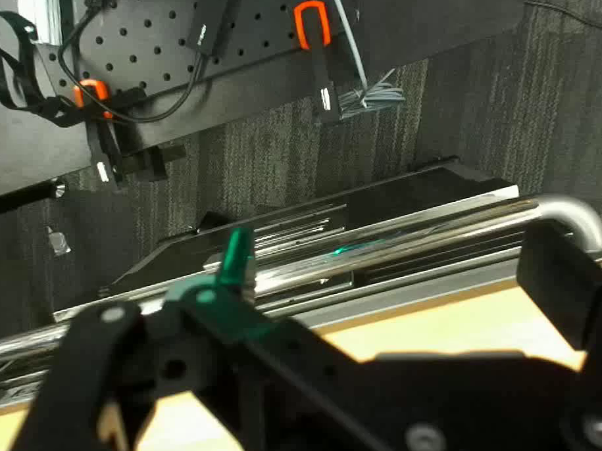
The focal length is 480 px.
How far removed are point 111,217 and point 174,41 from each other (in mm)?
965

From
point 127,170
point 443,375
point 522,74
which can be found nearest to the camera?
point 443,375

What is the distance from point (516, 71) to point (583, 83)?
0.473 ft

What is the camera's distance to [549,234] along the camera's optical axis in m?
0.145

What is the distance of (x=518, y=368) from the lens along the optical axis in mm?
91

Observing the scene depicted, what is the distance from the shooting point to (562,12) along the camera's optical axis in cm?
102.3

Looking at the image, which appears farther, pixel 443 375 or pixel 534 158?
pixel 534 158

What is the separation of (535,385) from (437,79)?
1.105 metres

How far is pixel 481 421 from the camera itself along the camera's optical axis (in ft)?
0.257

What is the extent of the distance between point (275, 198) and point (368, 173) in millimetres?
243

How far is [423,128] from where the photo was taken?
1123 mm

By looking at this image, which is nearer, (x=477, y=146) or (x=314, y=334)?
(x=314, y=334)

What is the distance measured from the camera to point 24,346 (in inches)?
19.04

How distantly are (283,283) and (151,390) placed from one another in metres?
0.328

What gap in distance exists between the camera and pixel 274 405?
100mm

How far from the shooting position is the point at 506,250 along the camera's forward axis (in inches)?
16.39

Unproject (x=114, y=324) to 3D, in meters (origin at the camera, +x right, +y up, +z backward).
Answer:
(-0.038, -0.020, -0.101)

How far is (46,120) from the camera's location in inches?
19.49

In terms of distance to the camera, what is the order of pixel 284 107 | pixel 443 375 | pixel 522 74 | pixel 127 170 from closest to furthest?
pixel 443 375, pixel 127 170, pixel 522 74, pixel 284 107

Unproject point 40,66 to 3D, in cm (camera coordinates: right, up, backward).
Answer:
(-24.9, 15.2, -46.9)

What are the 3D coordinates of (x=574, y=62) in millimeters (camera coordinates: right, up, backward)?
(596, 357, -1039)

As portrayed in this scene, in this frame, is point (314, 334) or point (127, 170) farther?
point (127, 170)

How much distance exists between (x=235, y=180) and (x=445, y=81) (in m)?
0.560
